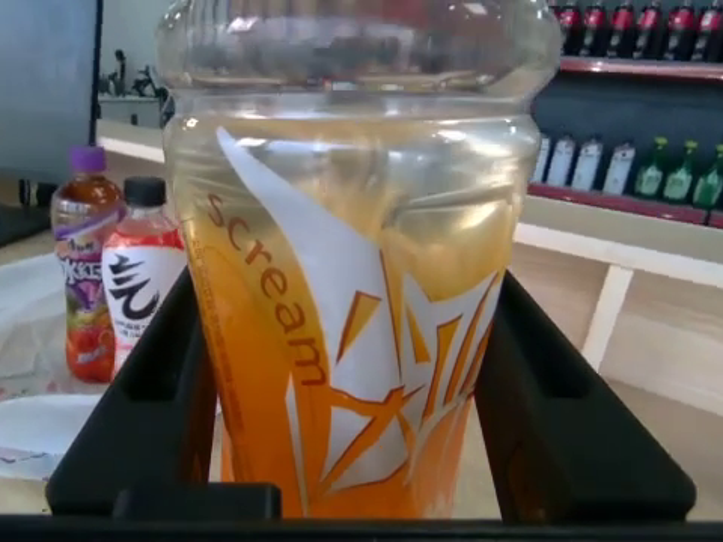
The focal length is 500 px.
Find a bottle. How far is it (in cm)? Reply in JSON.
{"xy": [88, 197], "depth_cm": 41.1}
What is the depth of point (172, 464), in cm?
7.0
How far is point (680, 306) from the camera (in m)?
0.469
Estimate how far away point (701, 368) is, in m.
0.479
